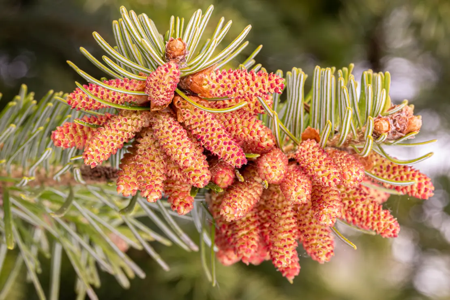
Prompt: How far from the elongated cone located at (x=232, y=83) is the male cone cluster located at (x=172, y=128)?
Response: about 1.4 cm

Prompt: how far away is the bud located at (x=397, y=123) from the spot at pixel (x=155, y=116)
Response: about 4.9 cm

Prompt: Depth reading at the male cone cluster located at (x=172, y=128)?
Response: about 10.2 cm

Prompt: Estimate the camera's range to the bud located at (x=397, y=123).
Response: about 11.5 cm

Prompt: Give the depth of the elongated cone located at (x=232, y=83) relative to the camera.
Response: about 10.3 cm

